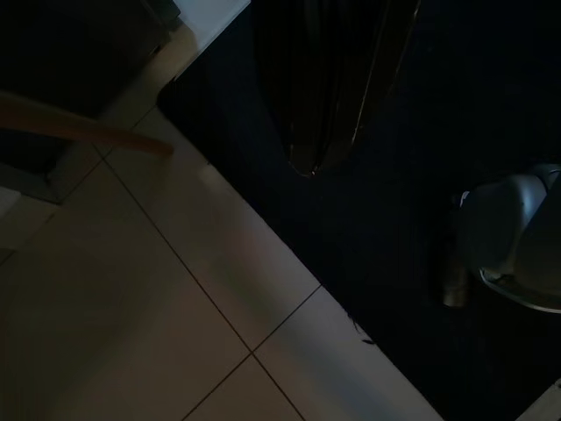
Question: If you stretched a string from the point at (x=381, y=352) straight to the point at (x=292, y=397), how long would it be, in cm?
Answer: 17.2 centimetres.

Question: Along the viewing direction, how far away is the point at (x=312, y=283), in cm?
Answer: 60.1 centimetres.

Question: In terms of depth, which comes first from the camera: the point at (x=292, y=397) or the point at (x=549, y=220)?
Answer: The point at (x=549, y=220).

